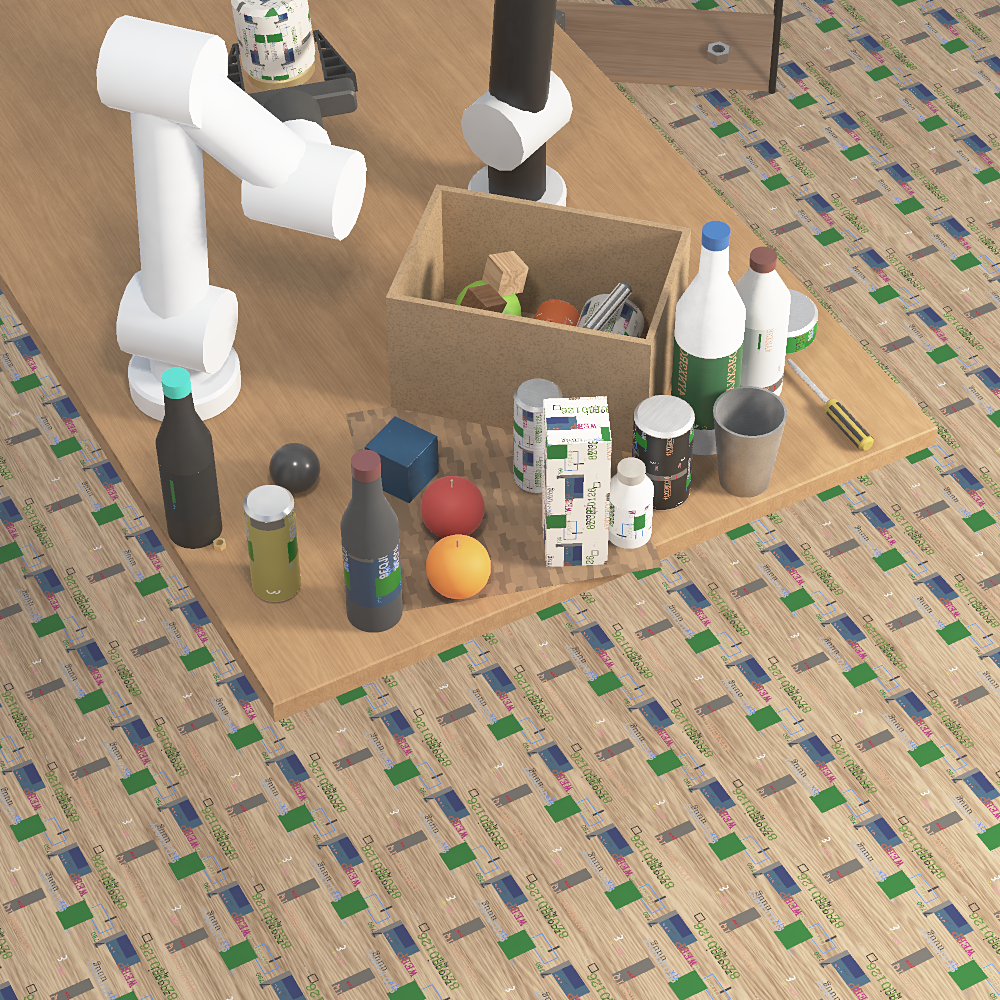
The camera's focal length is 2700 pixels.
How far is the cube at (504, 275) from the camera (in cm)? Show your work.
Physical span ≈ 5.3 cm
Edges: (500, 295), (510, 251)
Apparent span = √((510 - 500)² + (295 - 251)²) = 45 px
Depth = focal length × physical span / apparent span = 2700 × 5.3 / 45 = 318.0 cm
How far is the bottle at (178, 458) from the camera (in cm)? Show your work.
Physical span ≈ 5.8 cm
Edges: (158, 461), (213, 454)
Apparent span = √((213 - 158)² + (461 - 454)²) = 55 px
Depth = focal length × physical span / apparent span = 2700 × 5.8 / 55 = 284.7 cm
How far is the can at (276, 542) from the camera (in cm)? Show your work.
Physical span ≈ 5.1 cm
Edges: (248, 545), (297, 540)
Apparent span = √((297 - 248)² + (545 - 540)²) = 49 px
Depth = focal length × physical span / apparent span = 2700 × 5.1 / 49 = 281.0 cm
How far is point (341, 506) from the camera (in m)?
2.990
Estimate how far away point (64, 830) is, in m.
3.838
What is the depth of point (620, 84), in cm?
501.0
